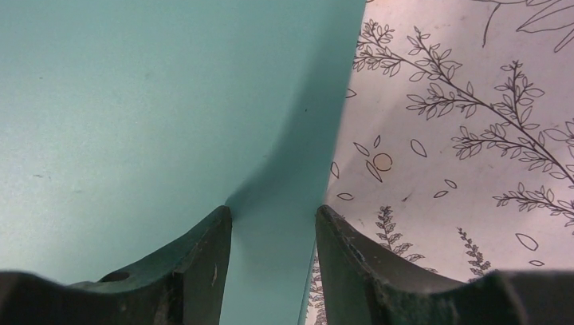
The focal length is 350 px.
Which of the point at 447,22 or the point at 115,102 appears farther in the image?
the point at 115,102

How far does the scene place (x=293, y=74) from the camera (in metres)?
0.138

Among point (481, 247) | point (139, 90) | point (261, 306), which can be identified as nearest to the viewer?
point (481, 247)

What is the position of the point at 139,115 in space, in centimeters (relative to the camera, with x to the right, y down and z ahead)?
(-7.0, -2.2, 16.1)

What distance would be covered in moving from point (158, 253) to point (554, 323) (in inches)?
3.31

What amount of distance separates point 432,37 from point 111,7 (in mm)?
130

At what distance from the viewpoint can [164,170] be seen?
0.552 feet

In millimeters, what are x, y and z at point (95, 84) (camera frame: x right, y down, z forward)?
(-91, -37, 159)

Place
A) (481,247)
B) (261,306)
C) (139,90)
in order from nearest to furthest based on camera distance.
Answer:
(481,247) → (139,90) → (261,306)

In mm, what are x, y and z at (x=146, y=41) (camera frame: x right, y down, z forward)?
(-61, -52, 148)

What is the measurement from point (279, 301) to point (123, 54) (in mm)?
141

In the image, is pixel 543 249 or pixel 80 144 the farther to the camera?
pixel 80 144

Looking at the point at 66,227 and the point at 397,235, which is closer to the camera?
the point at 397,235

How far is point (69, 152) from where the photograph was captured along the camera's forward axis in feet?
0.572

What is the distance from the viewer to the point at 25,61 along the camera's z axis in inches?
6.40

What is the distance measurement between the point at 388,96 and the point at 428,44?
0.070 feet

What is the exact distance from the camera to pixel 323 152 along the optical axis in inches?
5.67

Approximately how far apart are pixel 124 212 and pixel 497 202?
172 mm

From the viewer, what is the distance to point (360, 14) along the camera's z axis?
0.124 meters

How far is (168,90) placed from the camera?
0.154m

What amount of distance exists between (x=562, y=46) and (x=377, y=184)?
72 millimetres

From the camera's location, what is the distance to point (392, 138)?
133mm

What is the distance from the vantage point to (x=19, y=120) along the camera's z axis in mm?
175
